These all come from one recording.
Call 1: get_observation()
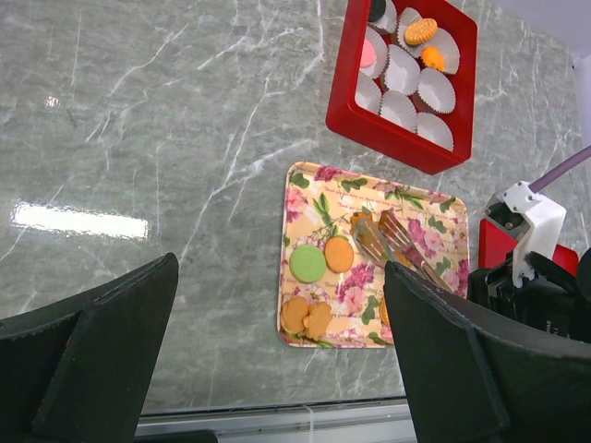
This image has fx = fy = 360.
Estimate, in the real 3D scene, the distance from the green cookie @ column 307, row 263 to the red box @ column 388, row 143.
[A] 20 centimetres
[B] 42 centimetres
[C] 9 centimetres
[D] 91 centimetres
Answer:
A
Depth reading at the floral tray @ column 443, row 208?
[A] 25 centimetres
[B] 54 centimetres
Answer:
B
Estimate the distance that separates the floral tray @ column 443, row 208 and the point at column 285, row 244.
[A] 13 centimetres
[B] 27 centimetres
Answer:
B
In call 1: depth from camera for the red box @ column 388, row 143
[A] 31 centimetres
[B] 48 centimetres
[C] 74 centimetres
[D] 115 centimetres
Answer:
B
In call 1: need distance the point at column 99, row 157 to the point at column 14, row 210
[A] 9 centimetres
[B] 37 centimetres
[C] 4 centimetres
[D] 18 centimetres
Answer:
A
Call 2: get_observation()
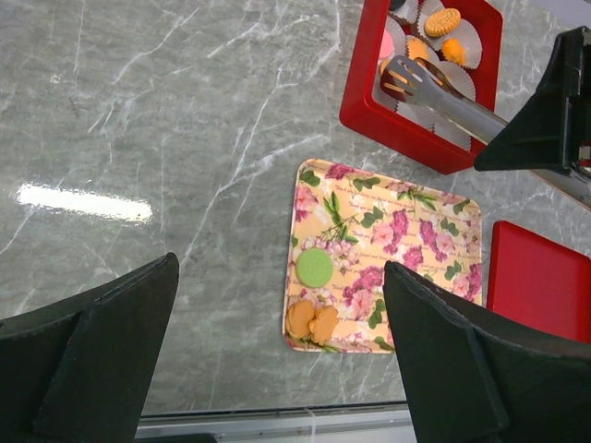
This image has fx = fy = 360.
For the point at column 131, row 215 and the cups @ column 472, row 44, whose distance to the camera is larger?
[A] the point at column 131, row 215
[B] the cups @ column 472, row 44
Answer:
B
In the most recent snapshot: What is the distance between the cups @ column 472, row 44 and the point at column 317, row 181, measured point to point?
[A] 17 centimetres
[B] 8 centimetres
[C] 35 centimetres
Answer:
C
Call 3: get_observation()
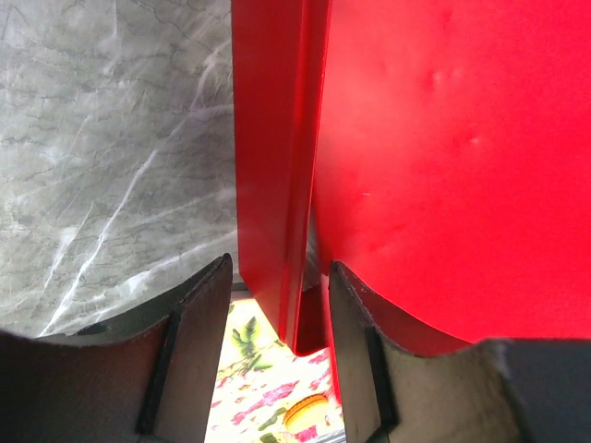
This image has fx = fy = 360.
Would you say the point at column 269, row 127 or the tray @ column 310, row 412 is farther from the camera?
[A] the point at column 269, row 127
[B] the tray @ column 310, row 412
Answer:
B
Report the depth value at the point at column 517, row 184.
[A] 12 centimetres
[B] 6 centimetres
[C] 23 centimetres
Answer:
C
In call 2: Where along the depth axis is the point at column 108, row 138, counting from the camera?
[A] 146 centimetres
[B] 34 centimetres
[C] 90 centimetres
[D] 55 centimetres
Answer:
B
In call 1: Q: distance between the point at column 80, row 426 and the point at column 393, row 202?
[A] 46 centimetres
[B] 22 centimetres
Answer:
A
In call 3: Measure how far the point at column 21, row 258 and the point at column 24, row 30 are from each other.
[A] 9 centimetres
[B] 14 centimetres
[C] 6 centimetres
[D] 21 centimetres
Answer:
A
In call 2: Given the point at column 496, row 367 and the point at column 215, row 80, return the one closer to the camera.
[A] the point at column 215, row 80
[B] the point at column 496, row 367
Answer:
B
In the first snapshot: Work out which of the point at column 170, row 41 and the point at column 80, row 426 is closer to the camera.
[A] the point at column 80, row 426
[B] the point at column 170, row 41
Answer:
A
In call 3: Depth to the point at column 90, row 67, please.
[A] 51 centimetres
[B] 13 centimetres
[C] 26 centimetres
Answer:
B
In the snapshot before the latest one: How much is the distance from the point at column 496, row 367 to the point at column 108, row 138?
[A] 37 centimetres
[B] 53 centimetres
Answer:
A
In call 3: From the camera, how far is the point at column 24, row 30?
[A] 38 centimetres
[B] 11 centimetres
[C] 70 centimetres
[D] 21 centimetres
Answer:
B
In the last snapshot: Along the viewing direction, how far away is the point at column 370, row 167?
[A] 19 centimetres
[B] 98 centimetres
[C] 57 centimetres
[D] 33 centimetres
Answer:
A
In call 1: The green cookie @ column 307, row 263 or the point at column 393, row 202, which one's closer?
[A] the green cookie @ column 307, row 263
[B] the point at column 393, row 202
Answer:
A
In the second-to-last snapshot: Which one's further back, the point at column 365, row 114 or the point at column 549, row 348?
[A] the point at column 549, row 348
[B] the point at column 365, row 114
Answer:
B
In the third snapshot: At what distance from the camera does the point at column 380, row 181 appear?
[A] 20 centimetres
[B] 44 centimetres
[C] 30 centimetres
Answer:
A
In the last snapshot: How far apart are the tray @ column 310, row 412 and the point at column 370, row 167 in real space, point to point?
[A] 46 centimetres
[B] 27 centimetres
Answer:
B
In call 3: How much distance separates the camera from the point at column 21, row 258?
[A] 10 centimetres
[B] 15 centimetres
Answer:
B
